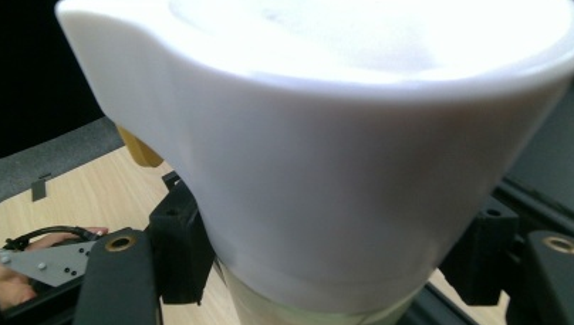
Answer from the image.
How much extra depth does pixel <64, 88> have over pixel <91, 169> in inches? 28.6 in.
Where along the depth axis is pixel <19, 80>, counting from the camera in inches? 43.2 in.
Which is the more distant of pixel <64, 266> and pixel <19, 234>? Pixel <19, 234>.
Checking: how far is pixel <47, 75> from my camera right now in inches? 46.1 in.
